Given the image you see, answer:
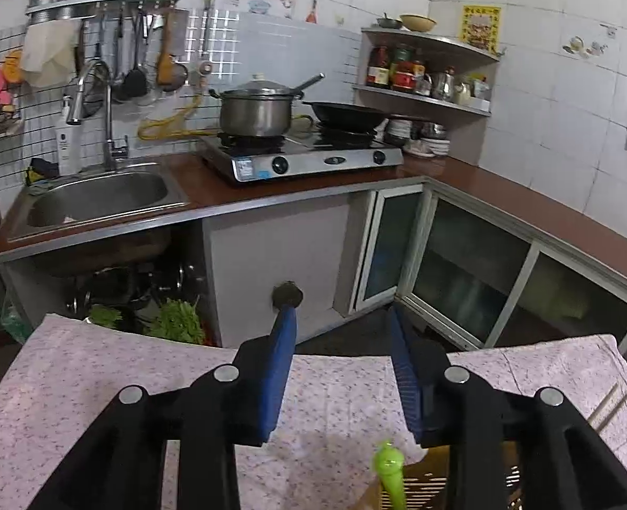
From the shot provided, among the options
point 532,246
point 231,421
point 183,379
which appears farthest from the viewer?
point 532,246

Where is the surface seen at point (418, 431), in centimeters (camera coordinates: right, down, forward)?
(2.5, 4.4, 6.9)

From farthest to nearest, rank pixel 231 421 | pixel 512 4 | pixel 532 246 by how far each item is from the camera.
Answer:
pixel 512 4 > pixel 532 246 > pixel 231 421

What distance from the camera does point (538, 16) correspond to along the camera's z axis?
39.44 inches

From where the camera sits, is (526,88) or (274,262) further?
(526,88)

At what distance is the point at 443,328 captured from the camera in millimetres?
1379

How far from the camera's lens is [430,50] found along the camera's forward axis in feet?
4.668

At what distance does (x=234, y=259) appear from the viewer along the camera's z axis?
38.15 inches

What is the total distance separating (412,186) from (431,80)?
26.58 inches

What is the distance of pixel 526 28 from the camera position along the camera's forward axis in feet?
3.574

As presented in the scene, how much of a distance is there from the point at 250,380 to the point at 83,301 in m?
1.231

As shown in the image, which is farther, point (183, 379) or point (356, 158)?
point (356, 158)

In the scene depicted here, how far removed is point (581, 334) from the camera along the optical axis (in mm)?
866

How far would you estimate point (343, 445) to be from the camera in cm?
31.1

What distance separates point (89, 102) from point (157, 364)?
1030 millimetres

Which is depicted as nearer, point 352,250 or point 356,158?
point 356,158

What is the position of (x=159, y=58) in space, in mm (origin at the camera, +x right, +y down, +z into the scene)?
(-578, -694, 918)

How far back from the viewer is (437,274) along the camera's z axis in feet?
4.627

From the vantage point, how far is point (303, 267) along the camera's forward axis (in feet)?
3.950

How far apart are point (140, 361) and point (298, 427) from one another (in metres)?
0.223

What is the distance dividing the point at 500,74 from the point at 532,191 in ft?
2.166

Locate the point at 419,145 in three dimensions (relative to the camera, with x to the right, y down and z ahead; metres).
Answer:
(0.555, -0.572, 1.569)

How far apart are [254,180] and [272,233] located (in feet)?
0.644
